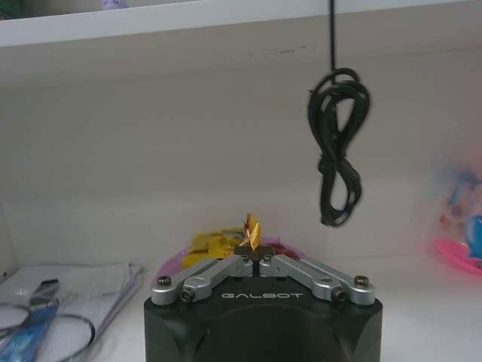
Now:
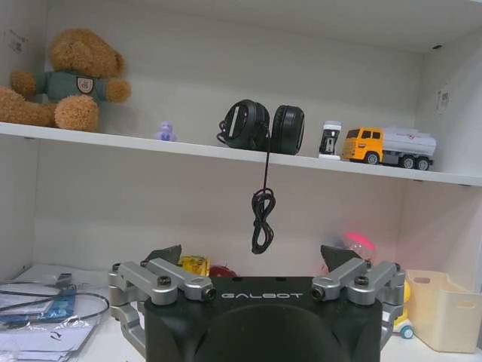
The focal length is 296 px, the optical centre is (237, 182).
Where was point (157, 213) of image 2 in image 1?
[162, 175]
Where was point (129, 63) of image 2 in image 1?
out of view
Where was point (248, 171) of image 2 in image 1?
[292, 81]
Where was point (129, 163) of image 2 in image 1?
[103, 105]
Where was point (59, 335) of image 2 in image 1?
out of view
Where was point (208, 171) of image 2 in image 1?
[226, 94]
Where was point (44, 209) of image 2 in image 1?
[11, 194]
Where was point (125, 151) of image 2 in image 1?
[92, 87]
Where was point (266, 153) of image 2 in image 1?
out of view
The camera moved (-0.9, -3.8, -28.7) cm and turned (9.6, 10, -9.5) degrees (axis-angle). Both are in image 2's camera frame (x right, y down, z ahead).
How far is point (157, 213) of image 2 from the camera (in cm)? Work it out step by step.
Match in image 1: (162, 175)
Lens distortion: small
With the camera's turn undone = (162, 175) rotated by (-9.6, -10, 9.5) degrees = (101, 208)
Disparity in x = 101 − 157 = -56 px
Pixels from centre = 101 − 237 = -136 px
Depth = (focal length × move right − pixels from centre × move ahead) ÷ disparity = (296 × (-0.9) − (-136) × (-28.7)) ÷ (-56) = (-266.4 − 3903.2) ÷ (-56) = -4169.6 ÷ (-56) = 74.5 cm
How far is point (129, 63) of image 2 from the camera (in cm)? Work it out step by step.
Match in image 1: out of view, so can't triangulate
Estimated depth ≈ 70.9 cm
